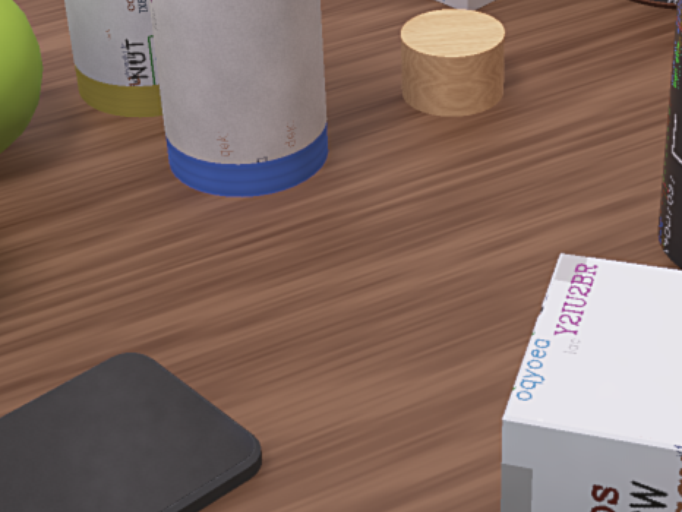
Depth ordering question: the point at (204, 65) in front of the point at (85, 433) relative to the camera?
No.
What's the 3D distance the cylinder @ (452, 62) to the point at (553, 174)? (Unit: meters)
~0.065 metres.
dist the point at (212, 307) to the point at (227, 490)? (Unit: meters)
~0.095 metres.
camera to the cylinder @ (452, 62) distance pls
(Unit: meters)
~0.637 metres.
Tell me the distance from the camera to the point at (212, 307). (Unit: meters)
~0.551 metres.
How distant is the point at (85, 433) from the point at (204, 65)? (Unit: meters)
~0.157 metres.
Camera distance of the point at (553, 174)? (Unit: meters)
~0.612 metres.
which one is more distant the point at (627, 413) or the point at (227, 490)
The point at (227, 490).
